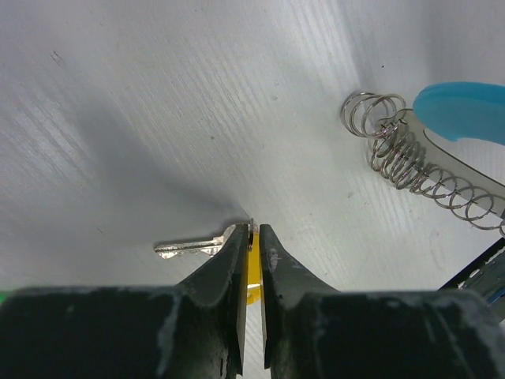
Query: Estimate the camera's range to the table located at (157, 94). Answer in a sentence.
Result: It's 12.0 cm away.
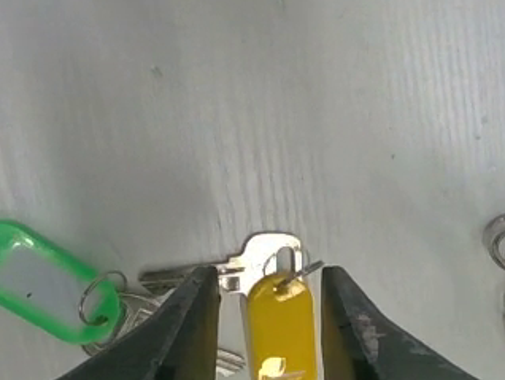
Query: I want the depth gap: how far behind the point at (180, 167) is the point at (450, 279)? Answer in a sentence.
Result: I'd say 3.6 cm.
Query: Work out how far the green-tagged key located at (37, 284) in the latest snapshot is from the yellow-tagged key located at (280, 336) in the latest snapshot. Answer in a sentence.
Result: The distance is about 7.8 cm.
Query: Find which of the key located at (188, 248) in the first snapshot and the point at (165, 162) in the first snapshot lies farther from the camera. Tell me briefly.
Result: the key located at (188, 248) in the first snapshot
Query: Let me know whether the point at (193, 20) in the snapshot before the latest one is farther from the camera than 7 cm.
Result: Yes.
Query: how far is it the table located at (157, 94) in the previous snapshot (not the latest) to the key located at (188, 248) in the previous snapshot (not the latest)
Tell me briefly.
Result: Roughly 7.3 cm in a straight line.
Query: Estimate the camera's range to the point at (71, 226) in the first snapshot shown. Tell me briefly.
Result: Roughly 12.6 cm.
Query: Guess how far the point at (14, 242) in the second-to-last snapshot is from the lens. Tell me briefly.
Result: Somewhere near 11.9 cm.
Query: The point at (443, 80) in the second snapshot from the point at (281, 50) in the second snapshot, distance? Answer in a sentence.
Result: The distance is about 5.9 cm.
